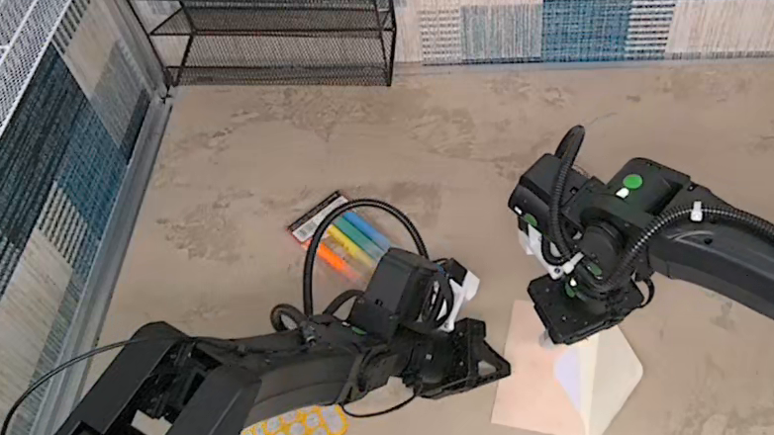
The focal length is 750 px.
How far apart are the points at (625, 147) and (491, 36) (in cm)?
28.3
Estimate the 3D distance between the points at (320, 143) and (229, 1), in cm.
26.3
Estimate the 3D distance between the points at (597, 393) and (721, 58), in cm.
63.0
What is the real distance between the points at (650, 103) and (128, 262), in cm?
79.7
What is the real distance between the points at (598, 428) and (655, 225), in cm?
40.0
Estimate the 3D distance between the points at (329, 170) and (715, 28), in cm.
65.3
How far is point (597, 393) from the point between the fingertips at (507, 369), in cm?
11.1
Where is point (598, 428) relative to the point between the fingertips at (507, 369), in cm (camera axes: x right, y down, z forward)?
10.4, 6.1, -2.2
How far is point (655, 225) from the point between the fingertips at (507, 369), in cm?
39.4
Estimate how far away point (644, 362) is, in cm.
88.2
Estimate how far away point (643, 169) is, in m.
0.605
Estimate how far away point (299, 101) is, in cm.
118.9
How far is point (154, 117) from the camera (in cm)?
123.5
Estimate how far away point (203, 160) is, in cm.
112.1
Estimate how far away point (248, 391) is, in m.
0.485
